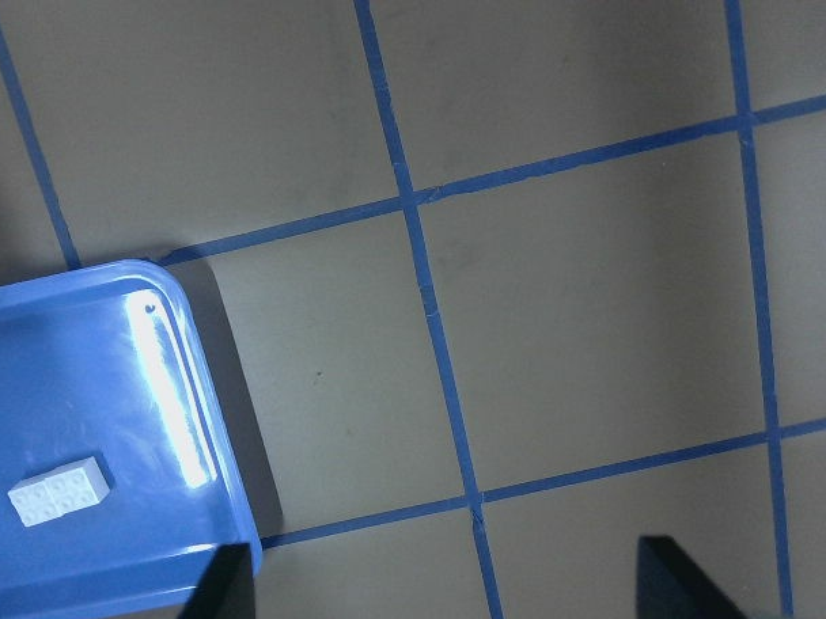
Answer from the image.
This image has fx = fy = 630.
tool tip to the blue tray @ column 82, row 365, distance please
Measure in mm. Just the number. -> 400
